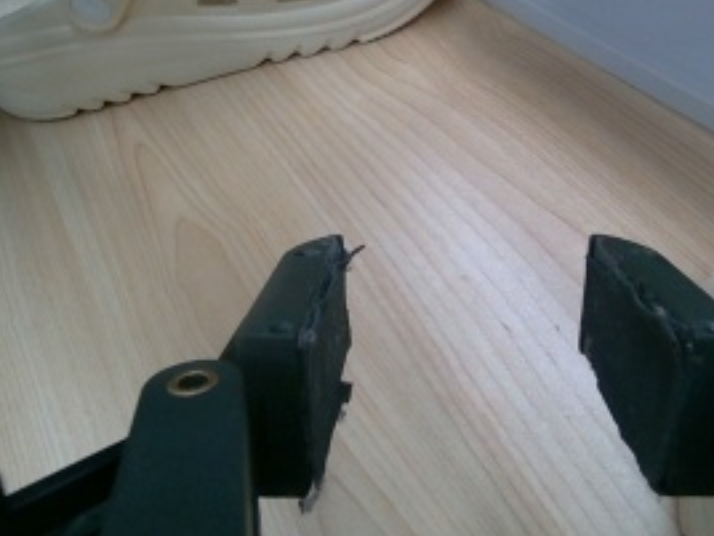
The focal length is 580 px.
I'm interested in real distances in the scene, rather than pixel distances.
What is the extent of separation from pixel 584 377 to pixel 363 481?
80 millimetres

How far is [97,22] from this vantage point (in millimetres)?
280

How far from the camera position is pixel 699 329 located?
2.66 inches

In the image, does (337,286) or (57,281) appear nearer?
(337,286)

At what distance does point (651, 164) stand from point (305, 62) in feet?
0.58

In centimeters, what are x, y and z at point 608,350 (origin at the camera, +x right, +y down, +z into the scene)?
(4.0, 1.3, 8.9)

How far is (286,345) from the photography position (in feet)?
0.24

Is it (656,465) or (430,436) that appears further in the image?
(430,436)

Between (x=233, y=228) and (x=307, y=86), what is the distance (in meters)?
0.09

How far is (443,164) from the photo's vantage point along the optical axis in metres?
0.24

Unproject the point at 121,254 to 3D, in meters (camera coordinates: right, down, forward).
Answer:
(-0.102, -0.006, 0.266)

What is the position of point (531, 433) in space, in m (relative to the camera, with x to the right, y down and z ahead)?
(0.056, 0.053, 0.183)

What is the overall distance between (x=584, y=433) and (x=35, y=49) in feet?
0.97

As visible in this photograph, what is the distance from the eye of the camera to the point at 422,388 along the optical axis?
0.20 meters

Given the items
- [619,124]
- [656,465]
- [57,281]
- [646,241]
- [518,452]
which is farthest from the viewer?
[57,281]

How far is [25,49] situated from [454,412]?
0.26 meters

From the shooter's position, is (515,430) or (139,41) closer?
(515,430)

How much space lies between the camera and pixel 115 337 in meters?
0.24

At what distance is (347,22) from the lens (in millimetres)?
286

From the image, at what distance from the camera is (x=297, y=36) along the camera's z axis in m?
0.29

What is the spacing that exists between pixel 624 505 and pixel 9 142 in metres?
0.34

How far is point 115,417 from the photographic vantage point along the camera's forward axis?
22.8 cm

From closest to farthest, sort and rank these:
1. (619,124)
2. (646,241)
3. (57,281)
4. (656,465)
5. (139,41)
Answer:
(656,465) < (646,241) < (619,124) < (57,281) < (139,41)
